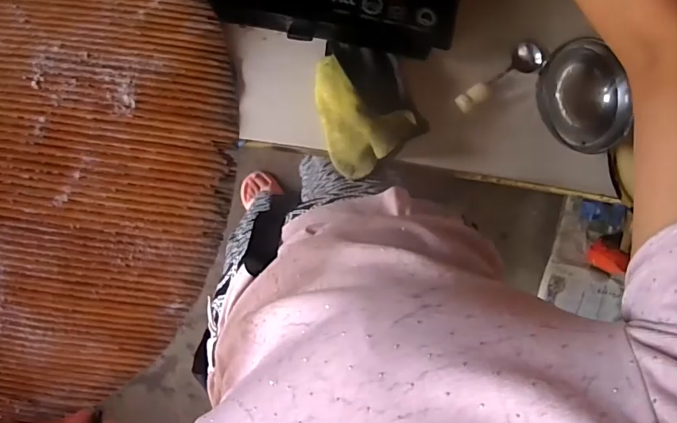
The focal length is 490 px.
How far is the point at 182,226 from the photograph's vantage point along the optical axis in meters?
0.323

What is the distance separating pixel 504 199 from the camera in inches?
55.78

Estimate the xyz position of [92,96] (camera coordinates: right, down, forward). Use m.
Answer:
(-0.170, -0.078, 0.300)

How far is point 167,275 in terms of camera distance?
12.57 inches

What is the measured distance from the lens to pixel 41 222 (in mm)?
289

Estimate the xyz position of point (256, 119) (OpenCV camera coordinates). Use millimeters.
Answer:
(-95, -107, 557)

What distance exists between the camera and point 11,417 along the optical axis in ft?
0.900

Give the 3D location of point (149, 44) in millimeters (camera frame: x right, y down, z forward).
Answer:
(-133, -116, 311)

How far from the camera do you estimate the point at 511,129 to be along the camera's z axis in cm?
59.1

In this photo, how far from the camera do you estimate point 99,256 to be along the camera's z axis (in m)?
0.304

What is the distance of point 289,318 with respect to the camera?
1.060ft

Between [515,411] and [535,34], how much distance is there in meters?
0.512

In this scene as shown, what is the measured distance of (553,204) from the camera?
146.3cm
